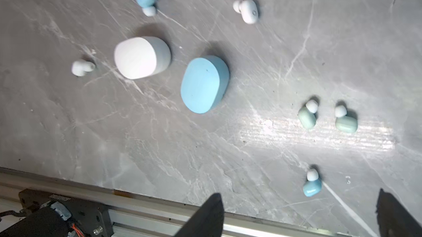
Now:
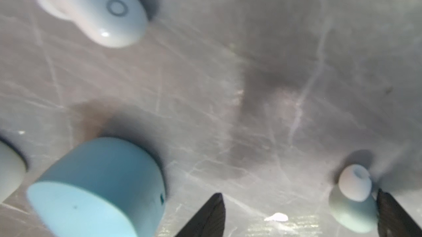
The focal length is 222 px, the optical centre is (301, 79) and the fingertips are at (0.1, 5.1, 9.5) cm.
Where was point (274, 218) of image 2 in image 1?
[266, 122]
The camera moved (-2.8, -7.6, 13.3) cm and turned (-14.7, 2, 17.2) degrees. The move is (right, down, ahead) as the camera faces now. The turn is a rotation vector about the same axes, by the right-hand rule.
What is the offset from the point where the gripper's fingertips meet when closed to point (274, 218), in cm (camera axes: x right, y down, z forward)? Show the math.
Match in image 1: (266, 122)
Lens distortion: small
Without the rotation = (266, 122) rotated by (14.7, -2, -17.2) degrees = (265, 75)
Disparity in y = 75 − 218 = -143 px
Pixels from centre = 75 − 79 = -4 px
Depth = (focal length × move down − pixels from centre × move ahead) / disparity = (222 × (-7.6) − (-4) × 13.3) / (-143) = (-1687.2 − (-53.2)) / (-143) = -1634 / (-143) = 11.4 cm
Right of the camera ≈ -1.4 cm
Down from the camera ≈ 6.6 cm
From the fingertips = (right, down, depth) − fingertips = (-1.4, 6.6, 11.4) − (0.1, 5.1, 9.5) = (-1.5, 1.5, 1.9) cm
Is that point where the fingertips would close? no
